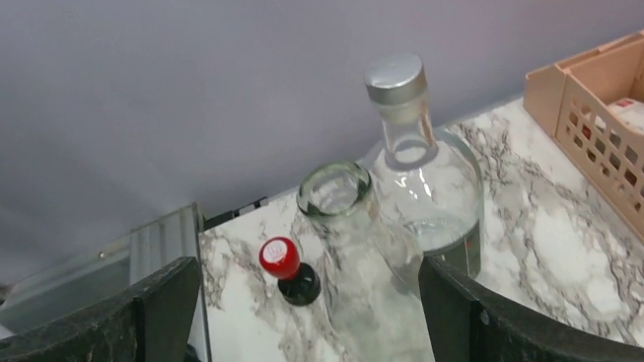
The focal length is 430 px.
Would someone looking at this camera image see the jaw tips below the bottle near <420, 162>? yes
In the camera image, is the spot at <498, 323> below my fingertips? yes
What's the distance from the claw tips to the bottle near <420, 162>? 15.4 centimetres
